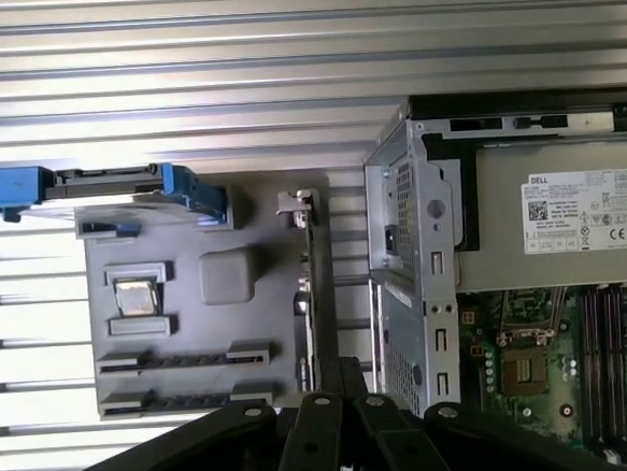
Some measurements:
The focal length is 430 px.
is the spot at pixel (258, 225) further away than 29 inches from cam
No.

Which of the spot at pixel (57, 248) or the spot at pixel (503, 154) is the shorter distance from the camera?
Checking the spot at pixel (57, 248) against the spot at pixel (503, 154), the one with less depth is the spot at pixel (503, 154).

Is it the case that the spot at pixel (180, 398) lies farther from the camera than the spot at pixel (472, 123)?
Yes.

From where this photo was taken, how far away is the spot at pixel (29, 286)?
The camera sees the spot at pixel (29, 286) at a depth of 14.8 inches.

How much distance separates the camera from the spot at pixel (291, 148)?
The camera is separated from the spot at pixel (291, 148) by 14.9 inches.

